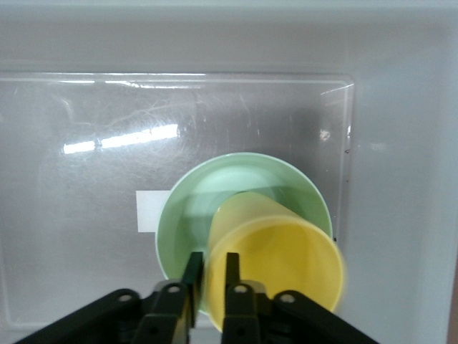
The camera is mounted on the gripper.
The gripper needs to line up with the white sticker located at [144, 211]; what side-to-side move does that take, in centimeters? My estimate is 6.0 cm to the left.
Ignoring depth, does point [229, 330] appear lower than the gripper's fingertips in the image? Yes.
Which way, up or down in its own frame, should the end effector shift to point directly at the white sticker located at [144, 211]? Shift up.
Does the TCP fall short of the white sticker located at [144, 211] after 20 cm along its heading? No.
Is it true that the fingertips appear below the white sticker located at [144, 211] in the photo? Yes.
